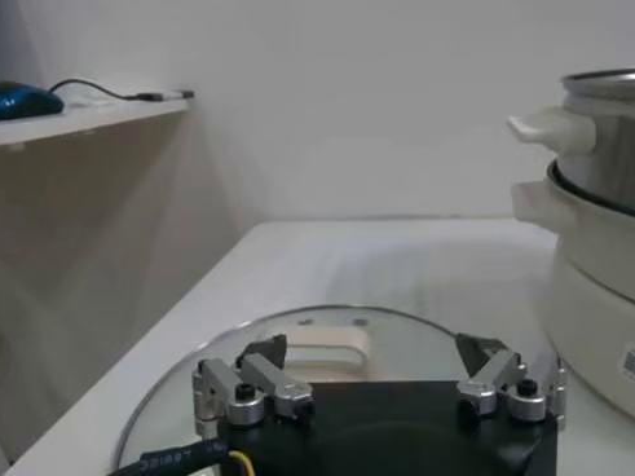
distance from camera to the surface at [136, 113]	56.9 cm.
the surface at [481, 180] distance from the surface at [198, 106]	45.9 cm.
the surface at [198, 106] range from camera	68.9 cm.
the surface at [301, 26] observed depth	61.1 cm.
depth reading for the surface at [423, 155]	64.2 cm.
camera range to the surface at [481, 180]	63.7 cm.
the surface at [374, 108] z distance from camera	63.1 cm.
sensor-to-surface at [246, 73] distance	65.4 cm.
